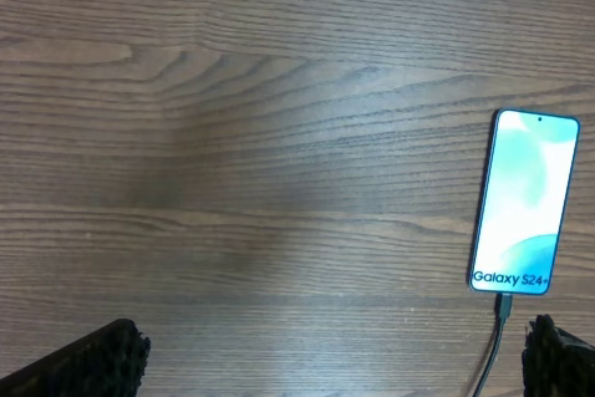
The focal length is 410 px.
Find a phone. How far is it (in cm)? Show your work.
Pixel: (533, 137)
Edge pixels: (506, 291), (539, 114)
Span in pixels = sqrt((539 - 506)**2 + (291 - 114)**2) = 180 px
Physical span ~ 15.4 cm
Distance from the camera = focal length * physical span / span in pixels = 410 * 15.4 / 180 = 35.1 cm
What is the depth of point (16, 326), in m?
0.32
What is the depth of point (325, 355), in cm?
35.4
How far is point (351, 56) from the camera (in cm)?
31.9
